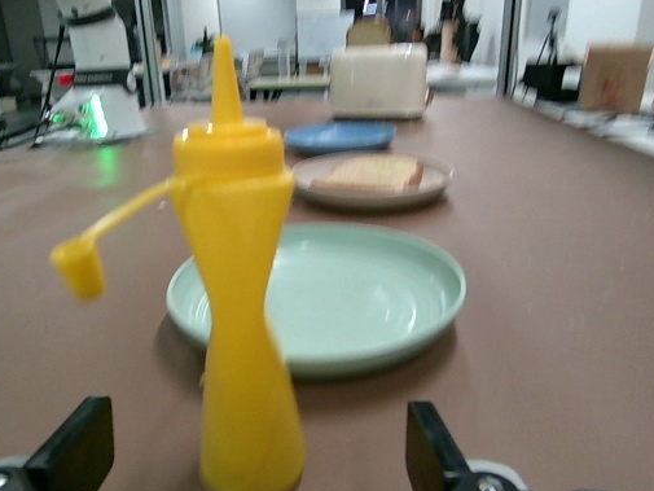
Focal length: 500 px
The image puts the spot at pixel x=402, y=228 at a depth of 50.2 centimeters.
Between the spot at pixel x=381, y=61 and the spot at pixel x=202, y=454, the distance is 107.7 centimeters.
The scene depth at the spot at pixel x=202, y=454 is 20.5 centimeters.
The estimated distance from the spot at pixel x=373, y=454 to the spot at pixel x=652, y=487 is 11.2 centimeters.
